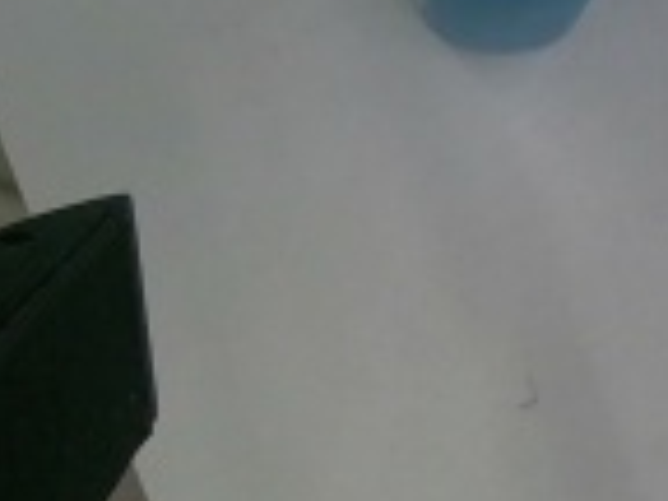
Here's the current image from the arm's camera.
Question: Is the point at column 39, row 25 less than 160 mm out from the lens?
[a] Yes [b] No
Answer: b

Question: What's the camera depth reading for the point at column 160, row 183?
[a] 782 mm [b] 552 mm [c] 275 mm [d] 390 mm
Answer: c

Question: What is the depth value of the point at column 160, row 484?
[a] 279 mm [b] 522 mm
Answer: a

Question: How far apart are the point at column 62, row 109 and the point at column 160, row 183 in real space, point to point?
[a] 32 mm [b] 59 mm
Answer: a

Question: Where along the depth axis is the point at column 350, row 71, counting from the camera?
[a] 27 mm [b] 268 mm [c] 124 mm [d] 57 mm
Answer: b

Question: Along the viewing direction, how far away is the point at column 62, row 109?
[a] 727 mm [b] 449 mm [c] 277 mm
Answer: c

